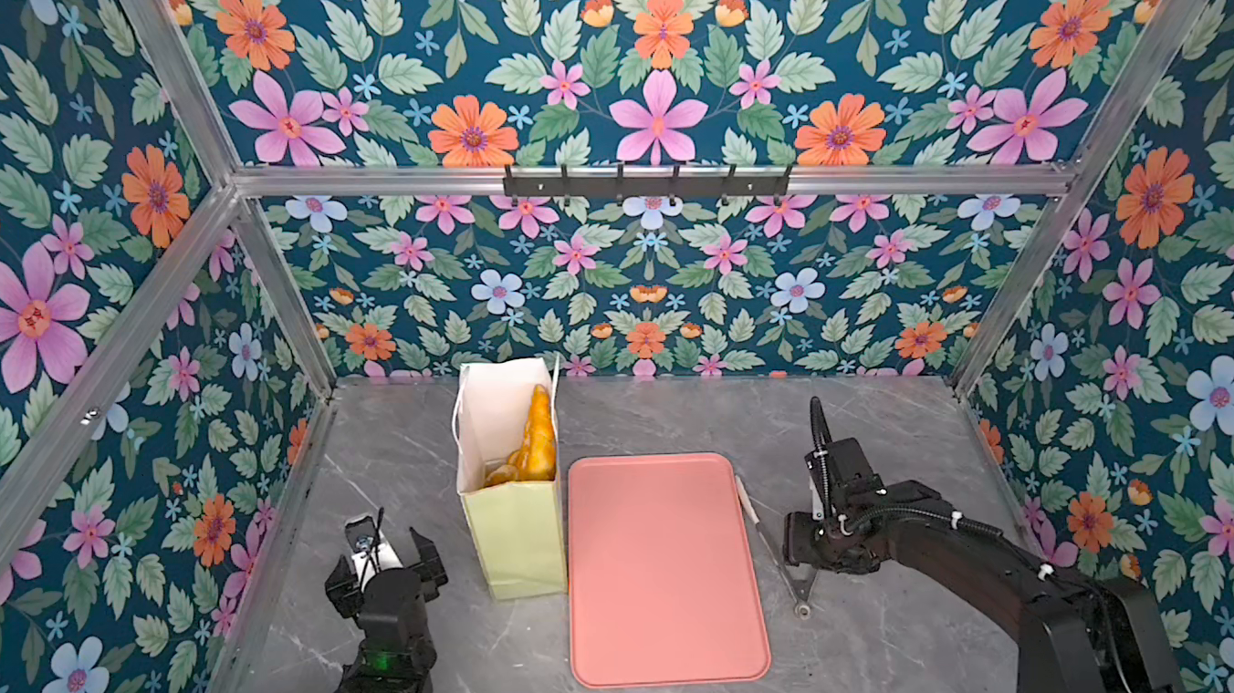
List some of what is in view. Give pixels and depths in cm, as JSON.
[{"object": "white and green paper bag", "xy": [517, 529], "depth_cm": 83.4}, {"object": "long braided bread", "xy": [535, 459], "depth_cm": 89.2}, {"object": "pink silicone tray", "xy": [664, 583], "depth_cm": 97.2}, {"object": "black hook rail", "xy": [563, 187], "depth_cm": 93.7}]
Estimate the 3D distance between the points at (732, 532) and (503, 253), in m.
0.569
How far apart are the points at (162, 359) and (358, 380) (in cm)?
43.5
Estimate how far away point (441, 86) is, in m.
0.856
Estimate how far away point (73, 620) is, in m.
0.715
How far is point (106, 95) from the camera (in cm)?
74.6
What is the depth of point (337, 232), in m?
1.035
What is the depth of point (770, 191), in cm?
93.8
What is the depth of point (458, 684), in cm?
89.4
